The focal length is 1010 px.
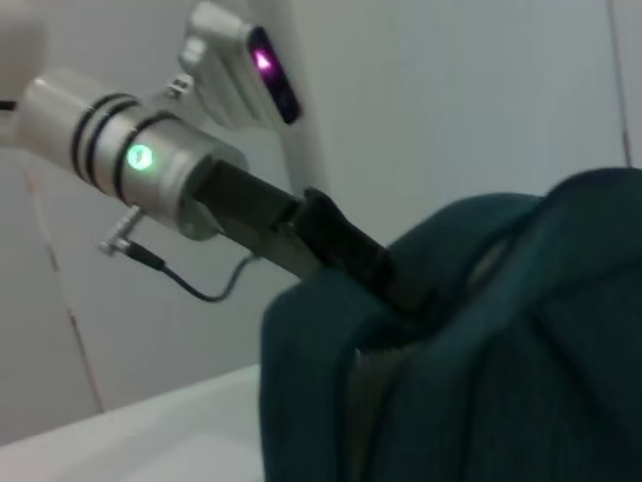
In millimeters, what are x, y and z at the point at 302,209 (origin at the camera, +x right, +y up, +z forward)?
(-9, 16, 525)

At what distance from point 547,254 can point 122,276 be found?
1.291m

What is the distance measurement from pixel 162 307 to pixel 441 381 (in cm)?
130.5

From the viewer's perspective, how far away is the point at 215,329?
168.0 centimetres

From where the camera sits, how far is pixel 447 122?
106.5 centimetres

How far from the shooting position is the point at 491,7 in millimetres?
925

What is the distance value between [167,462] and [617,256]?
44.2 centimetres

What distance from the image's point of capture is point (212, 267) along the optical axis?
162.3 cm

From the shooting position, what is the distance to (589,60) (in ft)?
2.660

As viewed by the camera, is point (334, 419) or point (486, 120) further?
point (486, 120)

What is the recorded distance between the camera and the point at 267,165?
1538mm

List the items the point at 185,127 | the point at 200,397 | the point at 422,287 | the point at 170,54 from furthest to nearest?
the point at 170,54
the point at 200,397
the point at 185,127
the point at 422,287

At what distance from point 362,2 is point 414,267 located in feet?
2.392

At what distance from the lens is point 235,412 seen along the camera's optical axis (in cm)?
81.4

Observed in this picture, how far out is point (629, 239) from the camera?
41.2 centimetres

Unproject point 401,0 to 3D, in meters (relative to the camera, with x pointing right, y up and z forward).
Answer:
(0.086, 0.254, 1.087)

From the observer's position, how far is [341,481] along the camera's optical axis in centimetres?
42.1

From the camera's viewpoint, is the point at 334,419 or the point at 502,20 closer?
the point at 334,419

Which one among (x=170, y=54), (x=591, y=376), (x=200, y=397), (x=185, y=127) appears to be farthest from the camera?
(x=170, y=54)

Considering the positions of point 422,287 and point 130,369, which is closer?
point 422,287

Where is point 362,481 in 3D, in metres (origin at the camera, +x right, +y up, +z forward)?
(0.017, -0.100, 0.415)

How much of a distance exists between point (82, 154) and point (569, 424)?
34.0cm

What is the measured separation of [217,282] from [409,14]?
68.2 centimetres
